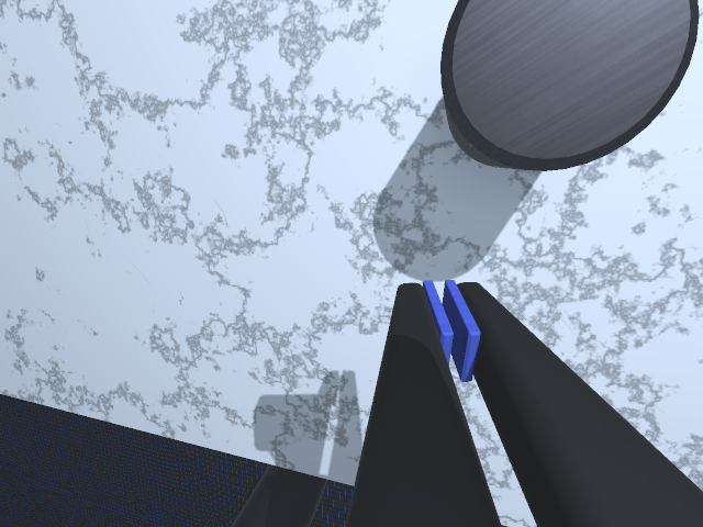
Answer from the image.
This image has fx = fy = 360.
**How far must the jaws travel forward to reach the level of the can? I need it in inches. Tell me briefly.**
2.3 in forward.

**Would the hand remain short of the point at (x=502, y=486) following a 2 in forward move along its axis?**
yes

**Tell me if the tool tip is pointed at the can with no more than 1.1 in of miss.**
no

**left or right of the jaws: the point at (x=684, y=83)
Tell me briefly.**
Should be right.

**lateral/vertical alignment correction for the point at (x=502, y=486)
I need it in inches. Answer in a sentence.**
That's 3.8 in right and 9.3 in down.

